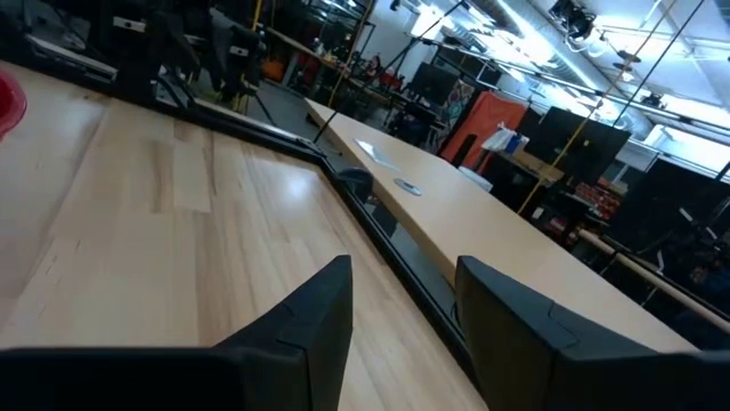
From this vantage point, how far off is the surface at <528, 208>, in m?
2.813 m.
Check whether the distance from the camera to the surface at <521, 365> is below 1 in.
Nope.
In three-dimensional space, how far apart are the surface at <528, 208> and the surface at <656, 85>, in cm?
370.5 cm.
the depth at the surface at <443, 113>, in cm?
466.9 cm.
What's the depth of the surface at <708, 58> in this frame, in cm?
435.8 cm.
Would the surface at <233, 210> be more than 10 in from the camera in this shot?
Yep.
